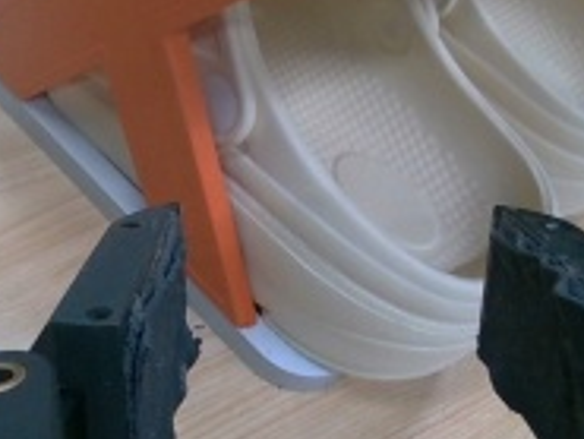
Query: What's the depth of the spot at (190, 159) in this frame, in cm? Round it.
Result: 18
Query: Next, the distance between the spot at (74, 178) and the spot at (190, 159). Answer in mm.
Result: 67
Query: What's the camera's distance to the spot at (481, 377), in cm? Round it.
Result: 24
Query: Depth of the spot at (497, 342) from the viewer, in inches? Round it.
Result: 4
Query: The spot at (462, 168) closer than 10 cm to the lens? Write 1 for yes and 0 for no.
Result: 0
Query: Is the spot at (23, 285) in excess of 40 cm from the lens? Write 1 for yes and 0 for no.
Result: 0
